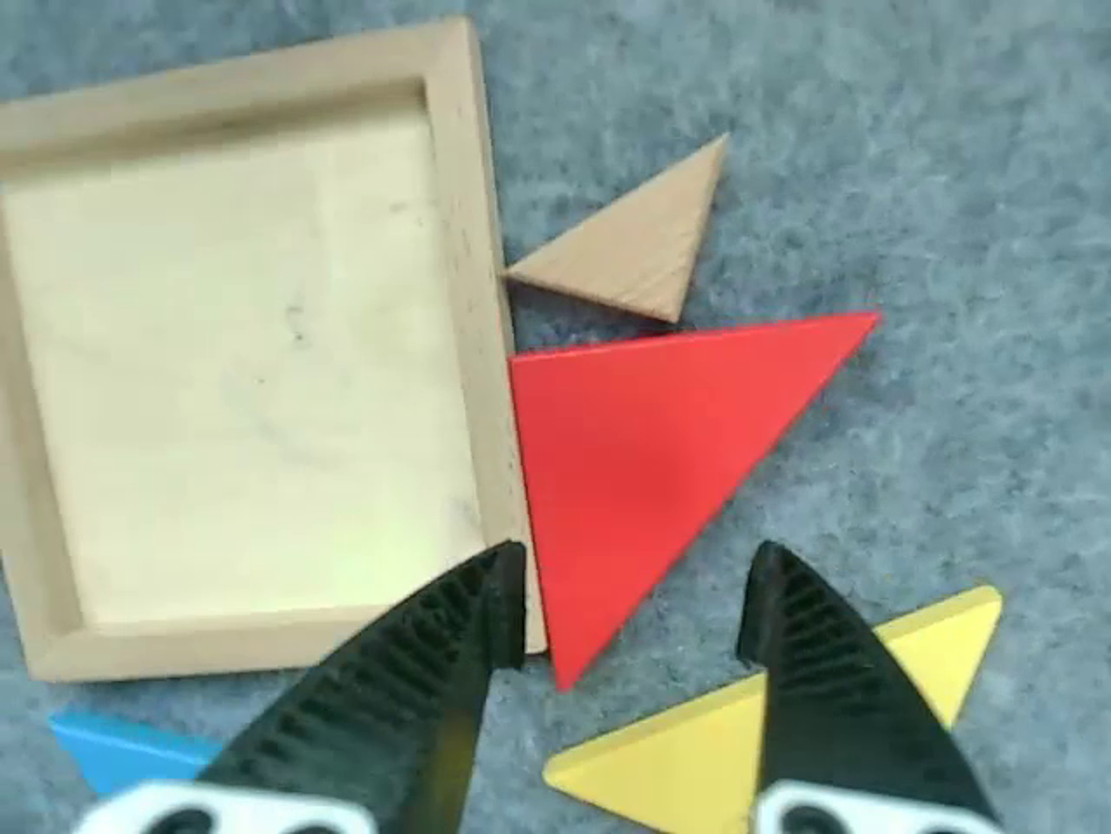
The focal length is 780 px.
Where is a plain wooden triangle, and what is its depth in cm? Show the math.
Location: (634, 244)
Edge pixels: (613, 200), (681, 309)
Apparent size = sqrt((681 - 613)^2 + (309 - 200)^2) = 128 px
Actual size ≈ 2.3 cm
Distance = focal length * actual size / apparent size = 780 * 2.3 / 128 = 14.0 cm
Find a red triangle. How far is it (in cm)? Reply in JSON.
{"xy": [651, 426], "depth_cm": 14.3}
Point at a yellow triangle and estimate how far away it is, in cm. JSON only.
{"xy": [686, 765], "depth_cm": 15.2}
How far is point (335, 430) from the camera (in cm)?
16.2
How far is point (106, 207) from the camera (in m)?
0.164
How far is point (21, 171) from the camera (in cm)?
16.6
